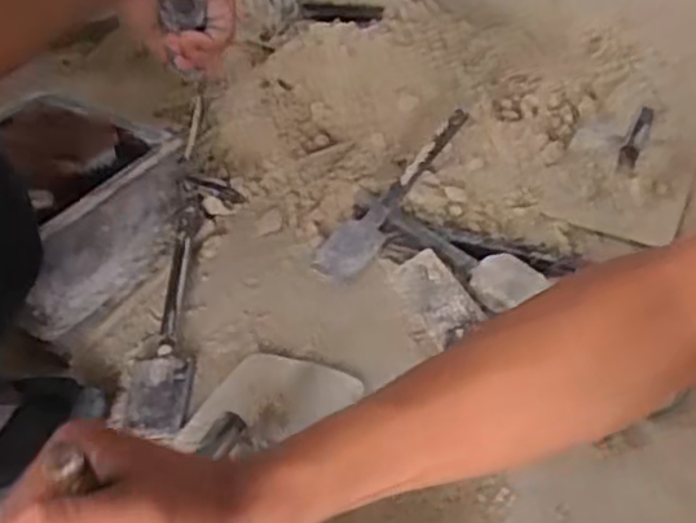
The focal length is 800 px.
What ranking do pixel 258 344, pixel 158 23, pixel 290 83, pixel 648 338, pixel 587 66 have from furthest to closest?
pixel 587 66 > pixel 290 83 > pixel 258 344 > pixel 158 23 > pixel 648 338

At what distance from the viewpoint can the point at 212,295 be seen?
35.25 inches

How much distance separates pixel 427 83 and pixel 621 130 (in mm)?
285

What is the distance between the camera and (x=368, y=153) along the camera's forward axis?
3.523 feet

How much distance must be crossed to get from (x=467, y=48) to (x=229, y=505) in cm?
105.9

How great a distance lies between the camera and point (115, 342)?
848 millimetres

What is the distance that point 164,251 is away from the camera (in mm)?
931

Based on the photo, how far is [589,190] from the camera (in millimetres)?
1032

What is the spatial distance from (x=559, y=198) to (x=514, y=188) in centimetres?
6.0

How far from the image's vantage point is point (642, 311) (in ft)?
1.212

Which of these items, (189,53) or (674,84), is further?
(674,84)

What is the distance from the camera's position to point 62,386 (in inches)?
29.96

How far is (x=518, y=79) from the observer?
1.254 meters

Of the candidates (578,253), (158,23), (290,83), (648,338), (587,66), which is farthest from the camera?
(587,66)

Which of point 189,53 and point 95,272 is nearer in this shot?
point 189,53

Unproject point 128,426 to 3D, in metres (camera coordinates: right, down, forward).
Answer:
(-0.201, 0.153, 0.745)

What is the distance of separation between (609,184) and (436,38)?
39.2 cm

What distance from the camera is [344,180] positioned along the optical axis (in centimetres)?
102.5

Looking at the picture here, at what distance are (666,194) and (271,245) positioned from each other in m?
0.514

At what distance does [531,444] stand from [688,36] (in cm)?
124.1

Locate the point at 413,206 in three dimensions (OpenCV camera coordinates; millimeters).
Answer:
(82, -68, 992)

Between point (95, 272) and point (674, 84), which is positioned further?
point (674, 84)

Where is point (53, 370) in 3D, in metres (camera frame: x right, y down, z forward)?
(-0.290, 0.109, 0.808)
